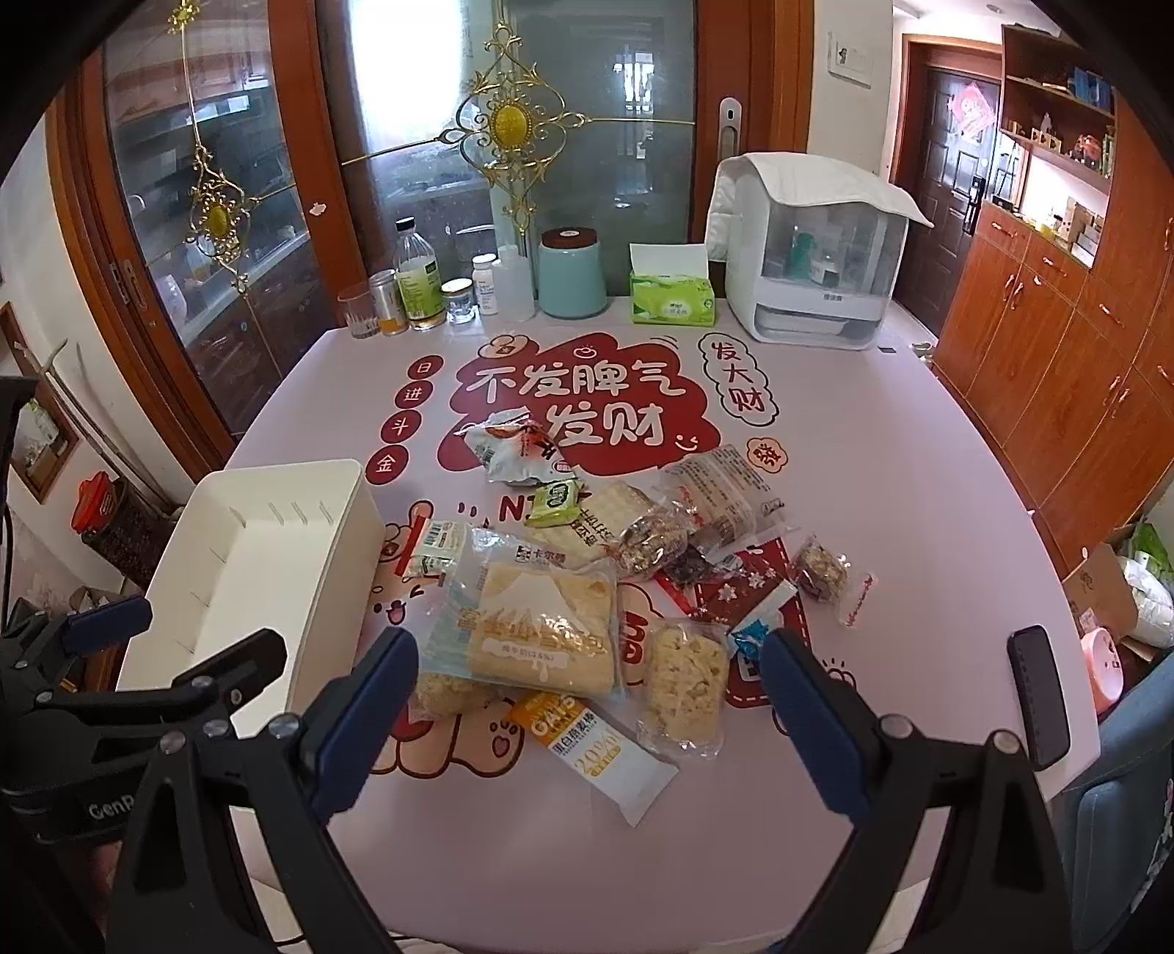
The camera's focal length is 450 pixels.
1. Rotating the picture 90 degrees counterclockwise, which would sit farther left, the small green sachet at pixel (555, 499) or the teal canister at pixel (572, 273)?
the teal canister
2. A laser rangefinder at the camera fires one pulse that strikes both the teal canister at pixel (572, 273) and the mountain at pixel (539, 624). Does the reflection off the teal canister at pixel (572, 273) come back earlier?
no
